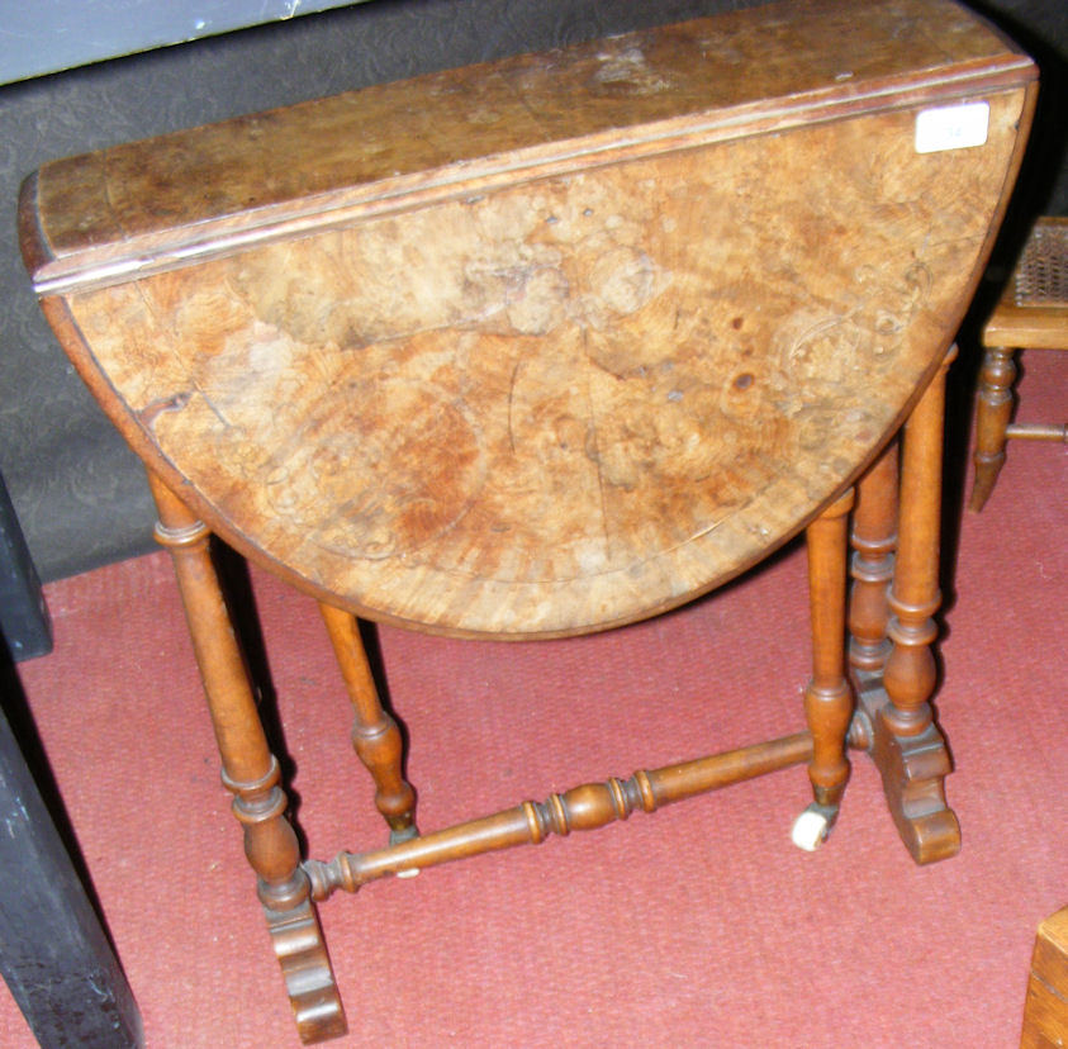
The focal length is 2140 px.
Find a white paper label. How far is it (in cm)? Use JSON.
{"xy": [952, 127], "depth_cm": 127.7}
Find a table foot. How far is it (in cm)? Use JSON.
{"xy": [911, 779], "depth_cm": 158.6}
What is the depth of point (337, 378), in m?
1.270
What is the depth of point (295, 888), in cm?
153.6
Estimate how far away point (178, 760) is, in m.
1.757
